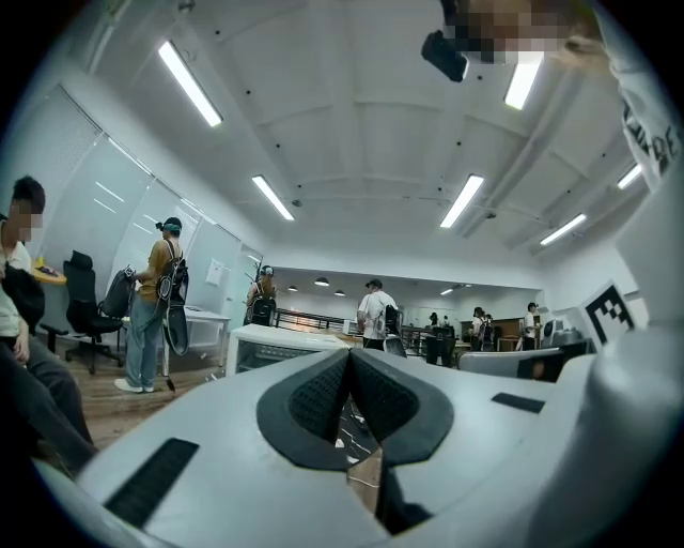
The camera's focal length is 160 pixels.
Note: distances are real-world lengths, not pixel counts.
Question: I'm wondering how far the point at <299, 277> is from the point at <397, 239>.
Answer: 3.14 m

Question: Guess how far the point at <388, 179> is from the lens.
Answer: 2.91 m

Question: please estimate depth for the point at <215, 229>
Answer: 2.65 m

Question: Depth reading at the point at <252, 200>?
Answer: 3.12 m

